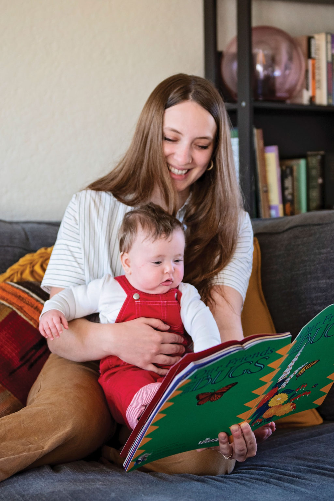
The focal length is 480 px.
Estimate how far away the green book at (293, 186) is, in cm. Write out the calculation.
Edges: (293, 159), (296, 214)
Real size ≈ 26.1 cm
Size in the image = √((296 − 293)² + (214 − 159)²) = 55 px
Distance from the camera = focal length × real size / size in the image = 480 × 26.1 / 55 = 227.8 cm
